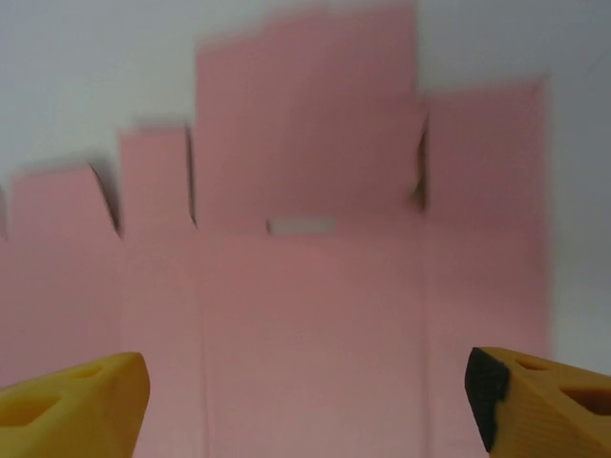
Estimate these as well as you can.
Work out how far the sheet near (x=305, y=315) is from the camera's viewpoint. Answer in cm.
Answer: 15
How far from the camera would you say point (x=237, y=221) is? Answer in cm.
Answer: 16
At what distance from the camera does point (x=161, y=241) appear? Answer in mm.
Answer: 174
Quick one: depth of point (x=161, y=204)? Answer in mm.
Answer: 174
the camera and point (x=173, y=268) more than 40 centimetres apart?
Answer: no
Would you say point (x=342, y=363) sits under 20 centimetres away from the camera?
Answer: yes
